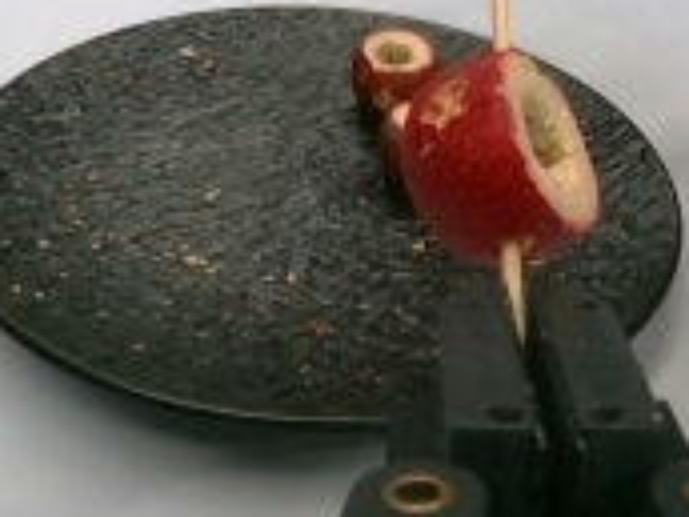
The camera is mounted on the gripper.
the depth at point (x=458, y=22)? (in cm) A rough figure will do. Leave out the unit. Answer: 40
Tell me the distance from the viewpoint to point (x=286, y=426). (in cm) A rough figure will do. Leave out the unit. Answer: 18
What depth would a depth sensor at the camera report for point (x=450, y=406)? (in cm) A rough figure will do. Leave out the unit. Answer: 8
Which object lies further away from the lens, point (x=194, y=382) or point (x=78, y=226)? Answer: point (x=78, y=226)
which of point (x=218, y=230) and point (x=586, y=494) does the camera see from farther away Answer: point (x=218, y=230)
